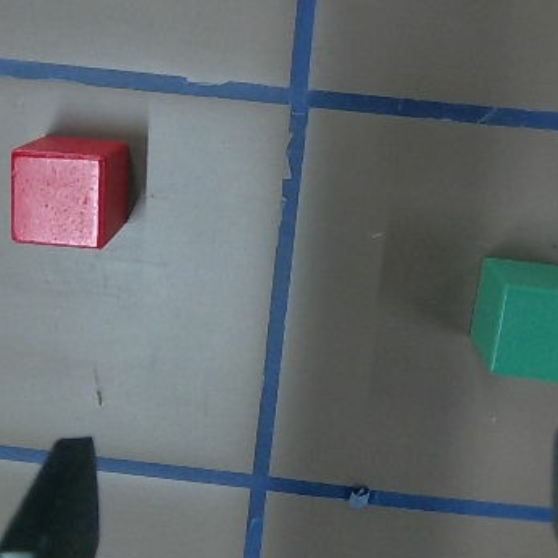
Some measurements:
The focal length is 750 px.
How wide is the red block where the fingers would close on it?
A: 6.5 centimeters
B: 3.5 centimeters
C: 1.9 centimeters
A
